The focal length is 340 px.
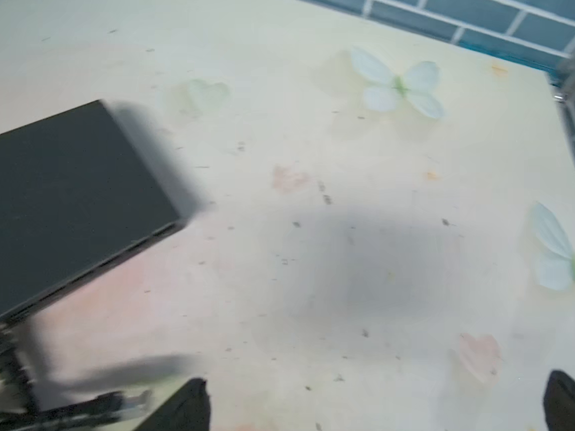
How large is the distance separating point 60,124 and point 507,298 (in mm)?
347

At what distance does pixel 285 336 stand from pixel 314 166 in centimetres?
12.9

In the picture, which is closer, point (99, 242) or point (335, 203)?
point (99, 242)

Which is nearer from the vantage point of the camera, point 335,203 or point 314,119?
point 335,203

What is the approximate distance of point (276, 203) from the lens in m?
0.275

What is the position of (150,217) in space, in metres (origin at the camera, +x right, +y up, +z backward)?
(-0.080, -0.001, -0.239)

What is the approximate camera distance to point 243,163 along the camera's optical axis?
0.288 metres

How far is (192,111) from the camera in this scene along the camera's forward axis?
0.306 metres

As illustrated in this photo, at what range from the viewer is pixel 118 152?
0.257 metres

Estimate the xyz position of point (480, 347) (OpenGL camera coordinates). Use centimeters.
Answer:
(14.7, -9.5, -23.6)

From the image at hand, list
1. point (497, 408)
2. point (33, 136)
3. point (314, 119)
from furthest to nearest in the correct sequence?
point (314, 119) > point (33, 136) > point (497, 408)

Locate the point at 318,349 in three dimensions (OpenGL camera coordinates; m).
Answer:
(0.023, -0.084, -0.233)

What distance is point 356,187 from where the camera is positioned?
0.936 feet

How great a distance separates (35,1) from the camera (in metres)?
0.340

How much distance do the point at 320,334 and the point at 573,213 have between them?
11.12 inches

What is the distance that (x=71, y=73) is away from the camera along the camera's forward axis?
0.312 metres

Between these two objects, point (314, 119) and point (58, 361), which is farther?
point (314, 119)

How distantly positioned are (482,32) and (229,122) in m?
0.344

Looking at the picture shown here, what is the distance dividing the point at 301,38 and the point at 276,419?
1.044 feet

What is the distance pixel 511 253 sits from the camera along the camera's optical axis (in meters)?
0.268

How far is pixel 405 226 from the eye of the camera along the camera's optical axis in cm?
27.3

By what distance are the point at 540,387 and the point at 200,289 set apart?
257 mm

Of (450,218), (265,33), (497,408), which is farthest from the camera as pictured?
(265,33)
